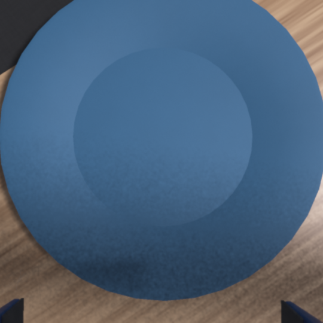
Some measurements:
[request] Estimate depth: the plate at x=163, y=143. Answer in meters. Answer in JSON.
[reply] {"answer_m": 0.259}
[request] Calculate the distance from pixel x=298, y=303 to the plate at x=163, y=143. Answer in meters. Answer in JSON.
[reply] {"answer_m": 0.150}
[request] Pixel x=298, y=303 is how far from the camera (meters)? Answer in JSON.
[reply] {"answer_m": 0.261}
